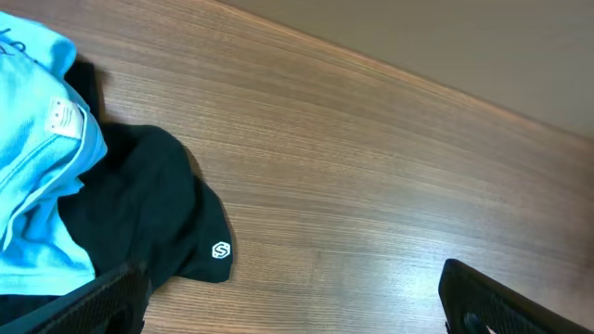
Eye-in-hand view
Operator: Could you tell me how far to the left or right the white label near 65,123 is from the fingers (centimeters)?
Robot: left 17.3
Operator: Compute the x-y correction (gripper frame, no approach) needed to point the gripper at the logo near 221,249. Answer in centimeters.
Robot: left 7.8 / down 13.9
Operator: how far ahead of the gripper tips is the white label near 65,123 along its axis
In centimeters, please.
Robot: 14.4
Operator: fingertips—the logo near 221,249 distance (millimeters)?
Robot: 233
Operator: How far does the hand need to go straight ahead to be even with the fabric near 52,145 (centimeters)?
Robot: 13.6
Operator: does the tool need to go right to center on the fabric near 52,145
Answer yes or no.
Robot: no
